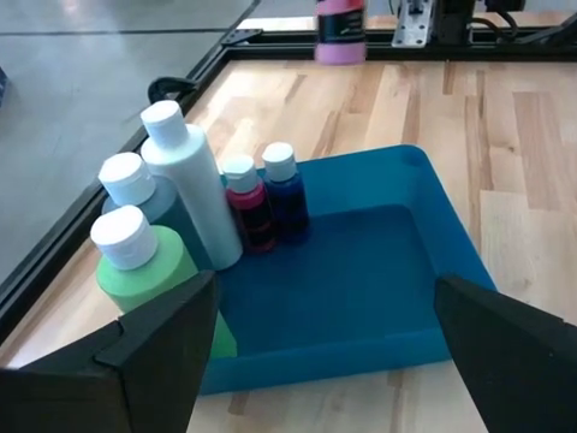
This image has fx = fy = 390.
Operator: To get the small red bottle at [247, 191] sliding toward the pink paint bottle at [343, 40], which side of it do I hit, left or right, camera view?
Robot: Left.
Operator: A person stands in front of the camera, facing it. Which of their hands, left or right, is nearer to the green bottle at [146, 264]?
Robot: Right.
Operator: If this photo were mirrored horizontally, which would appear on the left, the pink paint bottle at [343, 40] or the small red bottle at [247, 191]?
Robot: The pink paint bottle.
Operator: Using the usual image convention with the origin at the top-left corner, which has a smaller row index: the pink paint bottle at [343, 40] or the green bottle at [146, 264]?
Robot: The pink paint bottle.
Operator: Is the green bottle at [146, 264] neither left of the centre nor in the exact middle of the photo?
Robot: No.
